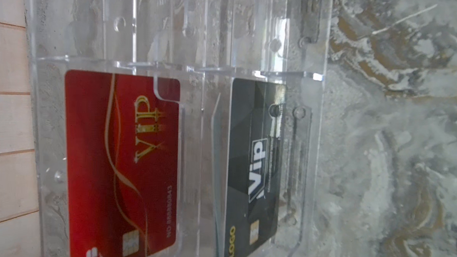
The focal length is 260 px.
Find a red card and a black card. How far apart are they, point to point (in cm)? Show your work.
Red card: at (122, 124), depth ≈ 10.9 cm
Black card: at (258, 98), depth ≈ 12.4 cm
Gap in the image plane ≈ 6.1 cm
Depth gap = 12.4 − 10.9 = 1.5 cm
Total distance = √(gap in the image plane² + depth gap²) = √(6.1² + 1.5²) = 6.3 cm
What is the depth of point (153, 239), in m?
0.128
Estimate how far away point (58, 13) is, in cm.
25.8
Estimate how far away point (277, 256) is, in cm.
16.3
